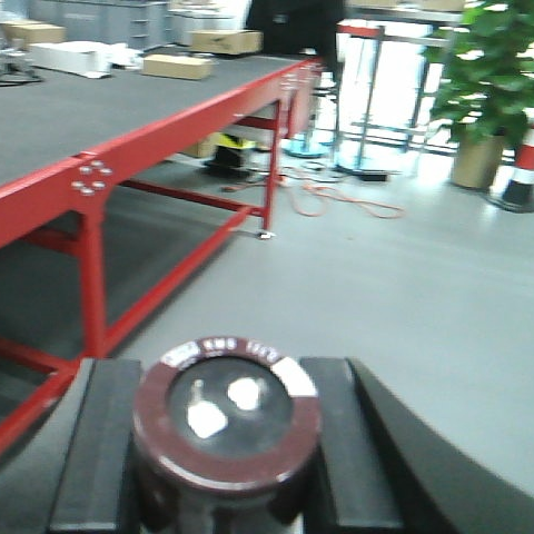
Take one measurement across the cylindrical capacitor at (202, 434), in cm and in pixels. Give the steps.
True size: about 3.0 cm
Edges: (135, 434), (318, 434)
Size in pixels = 318 - 135 = 183 px
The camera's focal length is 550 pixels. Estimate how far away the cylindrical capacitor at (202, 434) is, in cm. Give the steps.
Depth = focal length * true size / size in pixels = 550 * 3.0 / 183 = 9.0 cm
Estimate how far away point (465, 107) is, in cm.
297.9
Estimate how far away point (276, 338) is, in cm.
188.2
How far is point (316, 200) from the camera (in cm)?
294.2
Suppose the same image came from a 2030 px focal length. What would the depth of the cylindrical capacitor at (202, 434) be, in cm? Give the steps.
Depth = focal length * true size / size in pixels = 2030 * 3.0 / 183 = 33.3 cm
